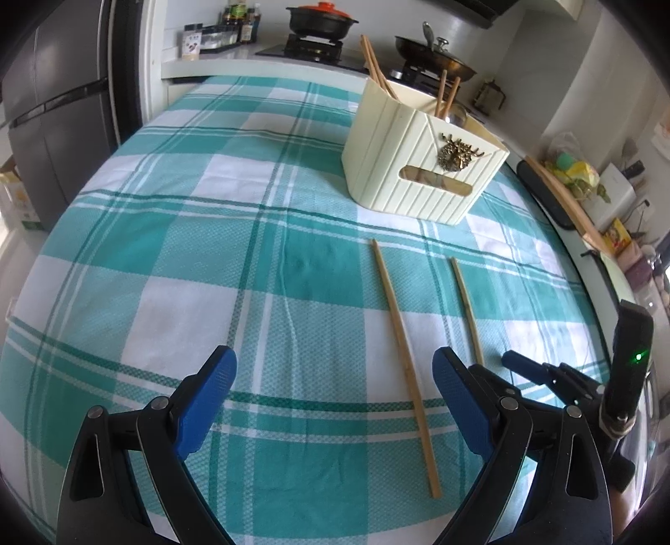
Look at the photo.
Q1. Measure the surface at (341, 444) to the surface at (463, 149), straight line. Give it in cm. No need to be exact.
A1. around 27 centimetres

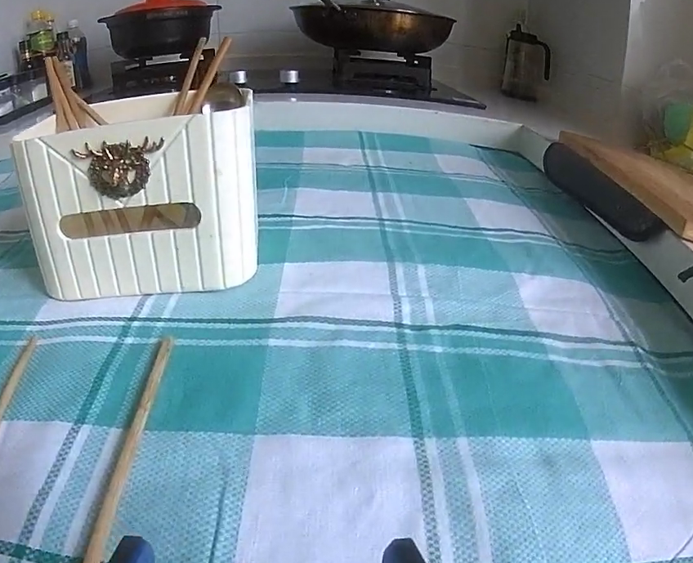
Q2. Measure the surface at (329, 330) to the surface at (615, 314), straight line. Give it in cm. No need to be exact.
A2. around 23 centimetres

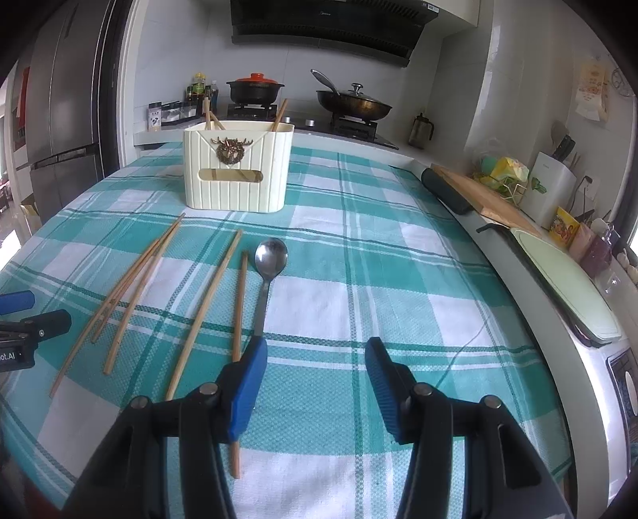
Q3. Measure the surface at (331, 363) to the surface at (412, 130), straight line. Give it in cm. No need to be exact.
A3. around 128 centimetres

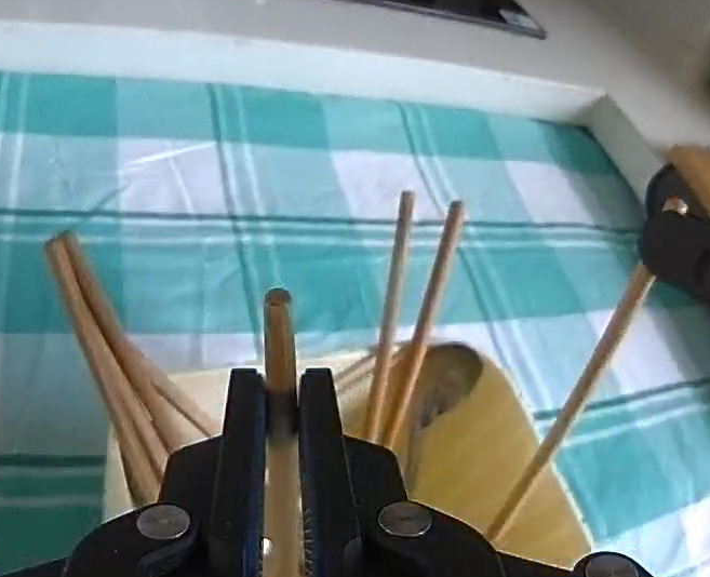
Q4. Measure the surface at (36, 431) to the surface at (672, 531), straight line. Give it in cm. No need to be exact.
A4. around 41 centimetres

